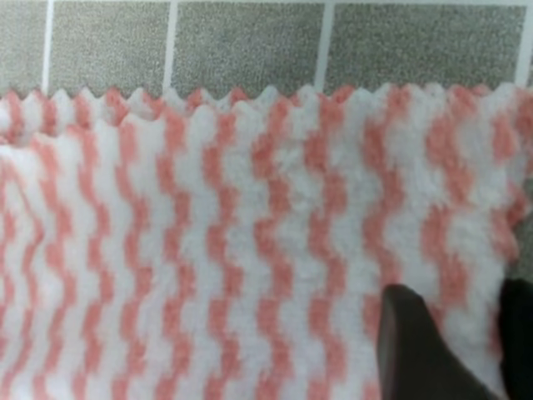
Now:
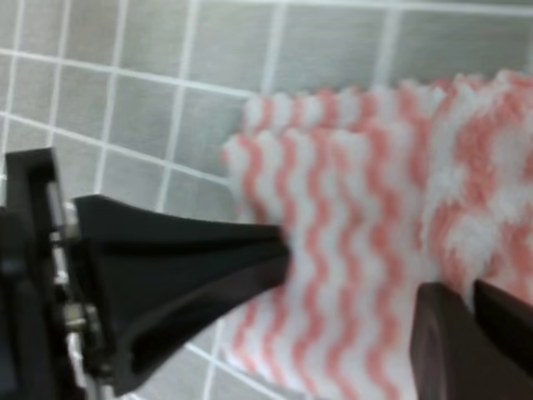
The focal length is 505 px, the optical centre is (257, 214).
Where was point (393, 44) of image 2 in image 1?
[51, 38]
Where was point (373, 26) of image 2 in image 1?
[32, 20]
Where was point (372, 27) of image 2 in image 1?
[31, 22]
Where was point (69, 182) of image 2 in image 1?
out of view
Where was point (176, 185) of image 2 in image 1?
out of view
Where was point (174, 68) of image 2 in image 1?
out of view
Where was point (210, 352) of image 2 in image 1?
out of view
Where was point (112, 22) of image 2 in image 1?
out of view
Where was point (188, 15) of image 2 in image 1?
out of view
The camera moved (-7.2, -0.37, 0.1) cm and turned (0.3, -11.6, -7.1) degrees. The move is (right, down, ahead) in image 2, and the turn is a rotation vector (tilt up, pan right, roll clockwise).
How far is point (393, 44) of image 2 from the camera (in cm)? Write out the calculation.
Match in image 1: (51, 38)
Lens distortion: small
With the camera's turn undone = (51, 38) rotated by (-0.3, 11.6, 7.1) degrees = (184, 34)
Shift in x = 184 - 393 = -209 px
Pixels from centre = 184 - 257 = -73 px
Depth = (focal length * move right - pixels from centre * move ahead) / shift = (505 * (-7.2) - (-73) * 0.1) / (-209) = (-3636 - (-7.3)) / (-209) = -3628.7 / (-209) = 17.4 cm
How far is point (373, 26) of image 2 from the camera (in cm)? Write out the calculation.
Match in image 1: (32, 20)
Lens distortion: small
With the camera's turn undone = (32, 20) rotated by (-0.3, 11.6, 7.1) degrees = (169, 16)
Shift in x = 169 - 373 = -204 px
Pixels from centre = 169 - 257 = -88 px
Depth = (focal length * move right - pixels from centre * move ahead) / shift = (505 * (-7.2) - (-88) * 0.1) / (-204) = (-3636 - (-8.8)) / (-204) = -3627.2 / (-204) = 17.8 cm
